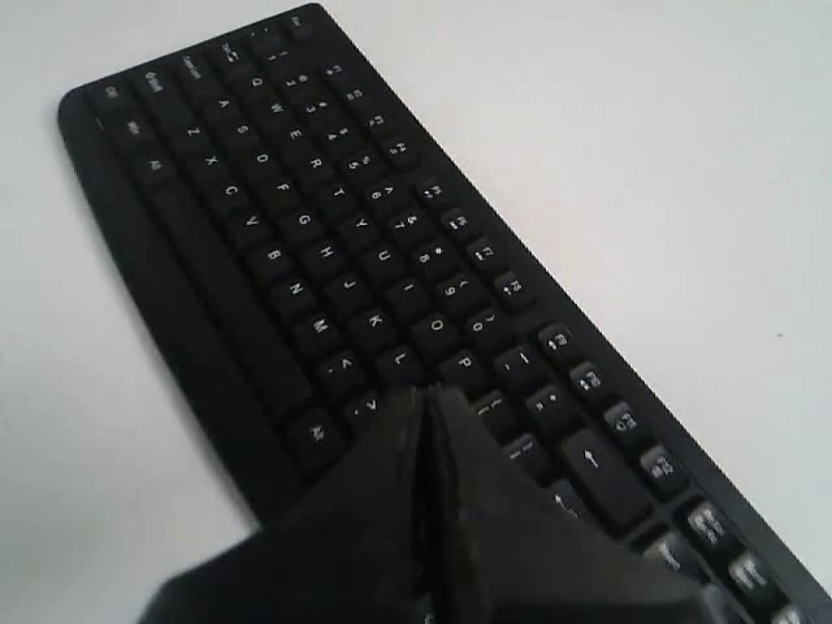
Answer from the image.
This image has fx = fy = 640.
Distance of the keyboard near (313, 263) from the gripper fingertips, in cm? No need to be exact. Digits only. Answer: 15
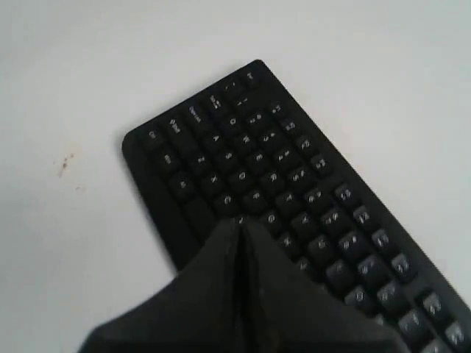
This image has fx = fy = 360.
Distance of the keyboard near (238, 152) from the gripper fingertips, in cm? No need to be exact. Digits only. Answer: 16
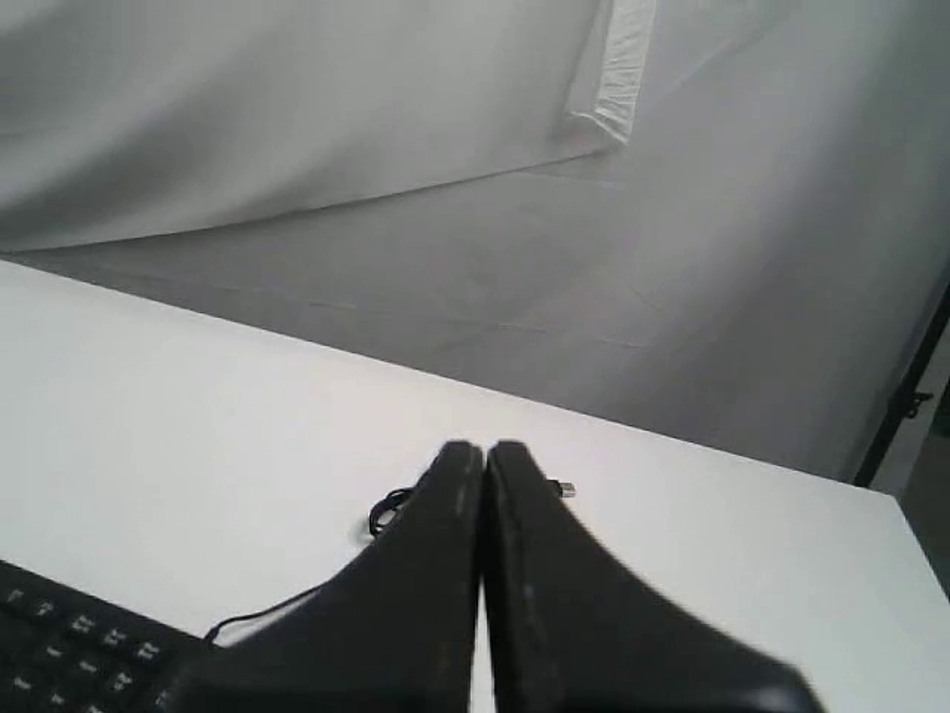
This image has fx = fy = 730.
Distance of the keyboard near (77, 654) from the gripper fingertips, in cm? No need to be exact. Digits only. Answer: 31
